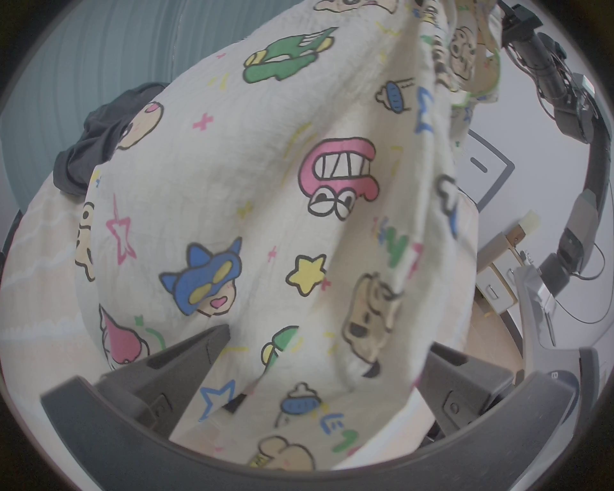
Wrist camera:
(1) Tell me the distance from the viewpoint to point (452, 317). Give it in m. Just the number.
Solution: 0.150
